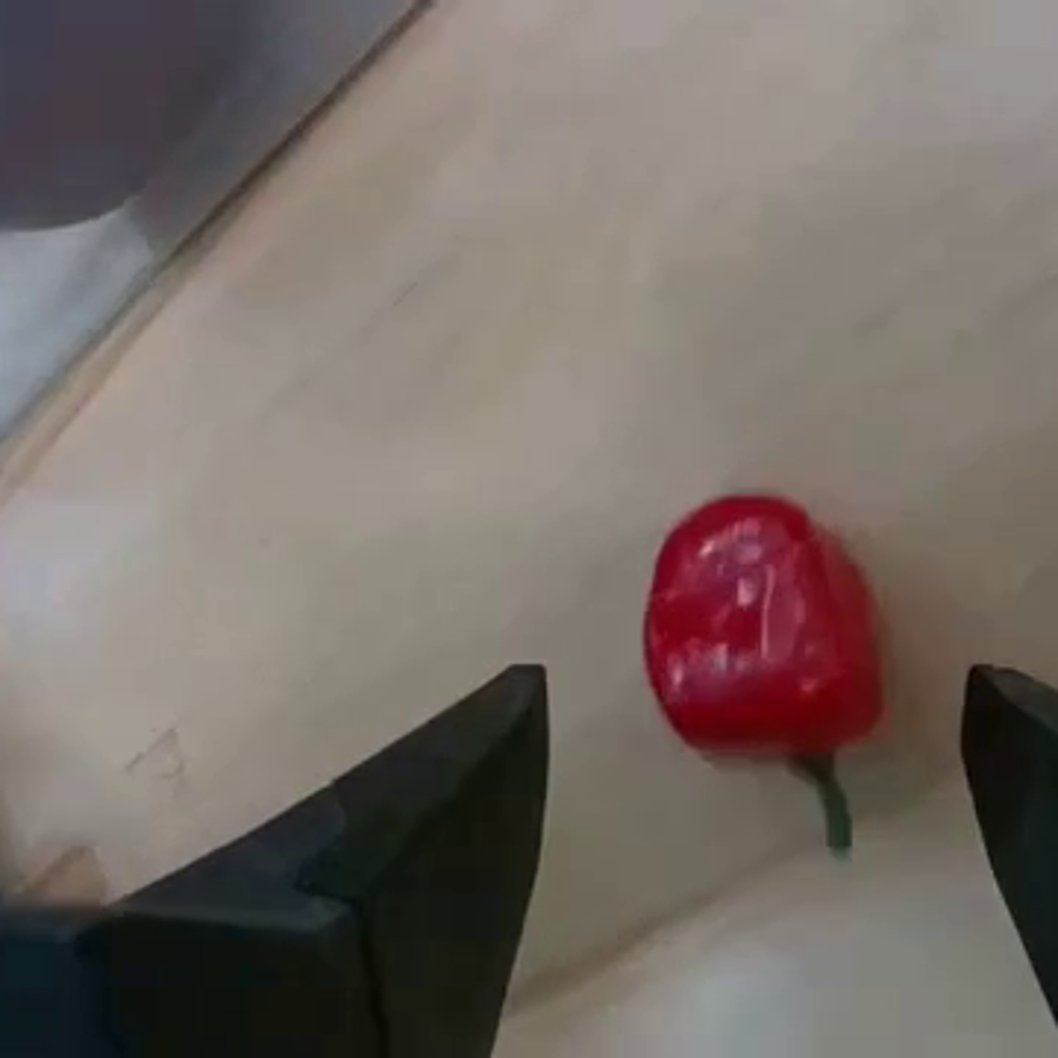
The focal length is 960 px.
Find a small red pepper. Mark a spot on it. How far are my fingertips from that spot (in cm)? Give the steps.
Where the fingertips would meet: pixel (761, 704), depth ≈ 11.0 cm
Small red pepper: pixel (759, 615), depth ≈ 11.4 cm
Ahead = object depth − fingertip depth = 11.4 − 11.0 = 0.4 cm
Right of the fingertips ≈ 0.0 cm
Down from the fingertips ≈ -1.0 cm
Straight-line distance = √(ahead² + right² + down²) = √(0.4² + 0.0² + (-1.0)²) = 1.1 cm
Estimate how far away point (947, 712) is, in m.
0.128
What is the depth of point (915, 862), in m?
0.131
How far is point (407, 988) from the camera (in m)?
0.065
